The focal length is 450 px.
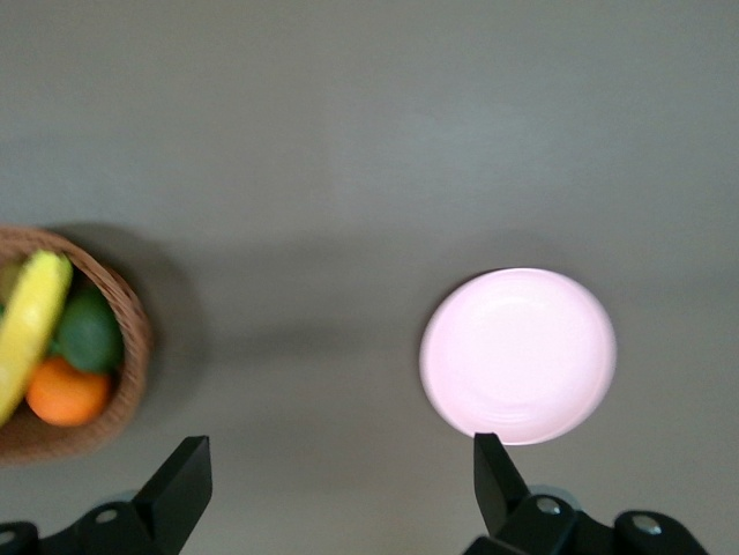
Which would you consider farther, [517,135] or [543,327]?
[543,327]

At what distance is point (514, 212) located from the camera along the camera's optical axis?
1.531ft

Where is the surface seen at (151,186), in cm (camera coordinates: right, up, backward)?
(-23.6, 9.9, -47.4)

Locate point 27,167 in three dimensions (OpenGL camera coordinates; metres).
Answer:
(-0.370, 0.120, -0.474)

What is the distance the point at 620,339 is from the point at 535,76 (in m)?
0.293

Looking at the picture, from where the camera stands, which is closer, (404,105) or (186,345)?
(404,105)

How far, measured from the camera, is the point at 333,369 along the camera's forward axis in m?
0.507

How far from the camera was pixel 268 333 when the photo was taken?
0.501 m

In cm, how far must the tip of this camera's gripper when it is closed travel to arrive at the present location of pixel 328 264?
33.1

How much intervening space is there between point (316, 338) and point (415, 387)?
0.408 feet

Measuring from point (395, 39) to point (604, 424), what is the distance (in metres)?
0.475

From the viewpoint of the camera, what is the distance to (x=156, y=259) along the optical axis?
489 millimetres

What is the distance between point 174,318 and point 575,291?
43.7 cm

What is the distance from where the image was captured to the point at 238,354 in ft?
1.661

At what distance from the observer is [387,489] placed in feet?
1.746

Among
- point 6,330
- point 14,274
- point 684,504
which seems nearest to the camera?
point 6,330

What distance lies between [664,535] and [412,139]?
41.5cm

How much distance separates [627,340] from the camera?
488mm

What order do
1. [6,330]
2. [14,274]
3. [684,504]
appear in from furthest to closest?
1. [684,504]
2. [14,274]
3. [6,330]

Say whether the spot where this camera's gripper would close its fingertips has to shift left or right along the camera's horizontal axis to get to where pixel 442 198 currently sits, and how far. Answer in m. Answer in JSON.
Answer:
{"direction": "right", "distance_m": 0.084}

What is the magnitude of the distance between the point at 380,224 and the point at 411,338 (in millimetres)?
129

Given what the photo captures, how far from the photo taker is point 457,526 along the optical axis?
1.766ft

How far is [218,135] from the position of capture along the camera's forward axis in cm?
46.3

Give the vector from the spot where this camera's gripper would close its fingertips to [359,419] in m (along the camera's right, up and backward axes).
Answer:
(-0.004, -0.102, -0.353)

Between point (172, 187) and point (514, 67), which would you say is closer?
point (514, 67)

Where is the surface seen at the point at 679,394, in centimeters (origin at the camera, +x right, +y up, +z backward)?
(34.5, -13.0, -49.8)

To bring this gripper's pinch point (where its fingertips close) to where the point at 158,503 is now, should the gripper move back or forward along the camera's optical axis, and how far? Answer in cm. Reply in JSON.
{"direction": "back", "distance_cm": 5.0}
